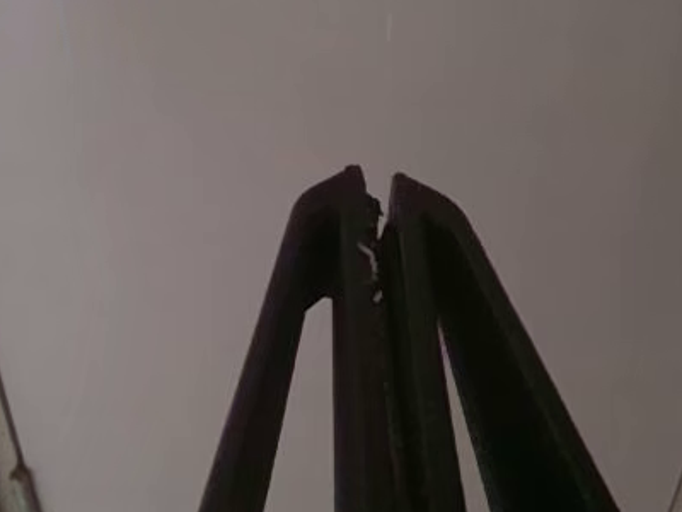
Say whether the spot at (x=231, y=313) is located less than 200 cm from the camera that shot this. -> yes
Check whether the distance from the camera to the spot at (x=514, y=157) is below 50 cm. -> no
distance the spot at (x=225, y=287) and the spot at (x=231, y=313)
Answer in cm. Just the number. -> 2.1
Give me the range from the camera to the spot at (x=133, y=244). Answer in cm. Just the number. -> 68.4
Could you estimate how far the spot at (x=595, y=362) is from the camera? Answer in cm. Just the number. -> 77.4
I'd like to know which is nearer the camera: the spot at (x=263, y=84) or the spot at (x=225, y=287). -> spot at (x=263, y=84)
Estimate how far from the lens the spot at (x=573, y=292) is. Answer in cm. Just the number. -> 73.0
